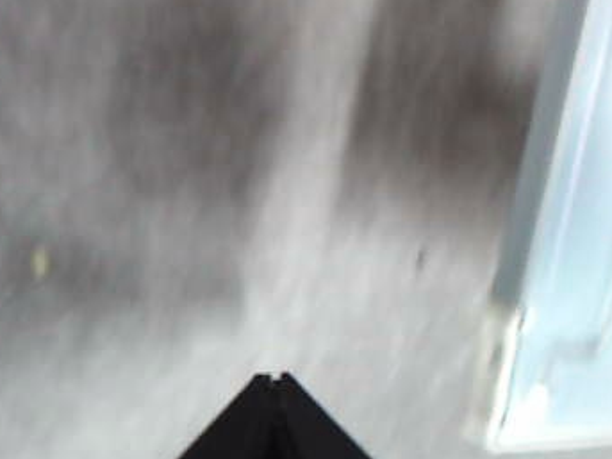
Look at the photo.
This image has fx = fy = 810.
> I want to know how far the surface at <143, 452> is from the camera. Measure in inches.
5.8 in.
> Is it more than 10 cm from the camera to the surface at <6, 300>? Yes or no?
Yes.
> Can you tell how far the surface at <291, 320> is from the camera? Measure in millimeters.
161 mm.
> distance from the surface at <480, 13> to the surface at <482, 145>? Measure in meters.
0.029 m.
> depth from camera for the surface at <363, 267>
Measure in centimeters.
17.0 cm.
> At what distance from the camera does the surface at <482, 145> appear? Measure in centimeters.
18.4 cm.
